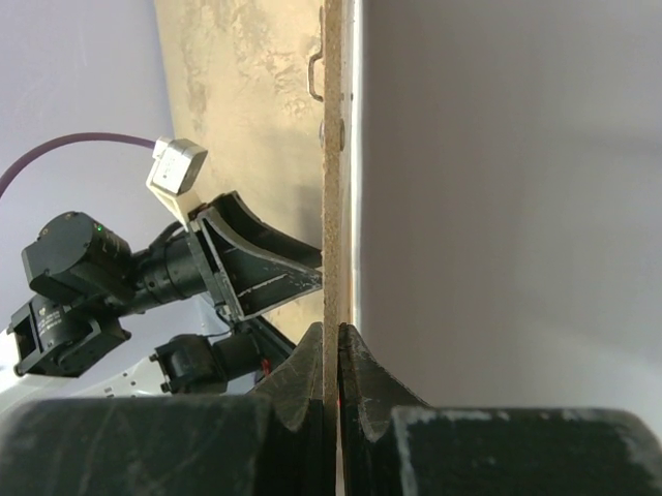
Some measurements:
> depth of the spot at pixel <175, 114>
About 30.5 in from the camera.
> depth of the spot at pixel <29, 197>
About 28.3 in from the camera.
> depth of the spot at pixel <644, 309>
About 8.6 in from the camera.
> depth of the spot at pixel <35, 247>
About 14.1 in from the camera.
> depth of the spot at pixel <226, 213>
About 16.8 in from the camera.
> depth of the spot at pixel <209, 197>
About 28.6 in from the camera.
